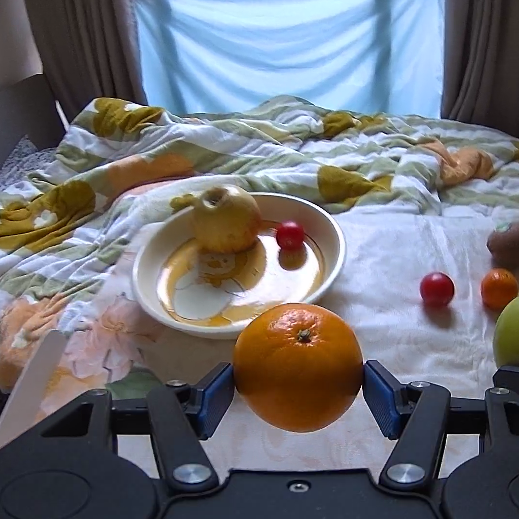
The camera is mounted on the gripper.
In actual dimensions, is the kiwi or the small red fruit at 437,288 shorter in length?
small red fruit
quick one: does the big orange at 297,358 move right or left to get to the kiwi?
right
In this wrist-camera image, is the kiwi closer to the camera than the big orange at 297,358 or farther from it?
farther
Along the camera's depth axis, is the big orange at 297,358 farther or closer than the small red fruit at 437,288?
closer
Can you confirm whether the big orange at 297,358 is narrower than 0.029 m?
No
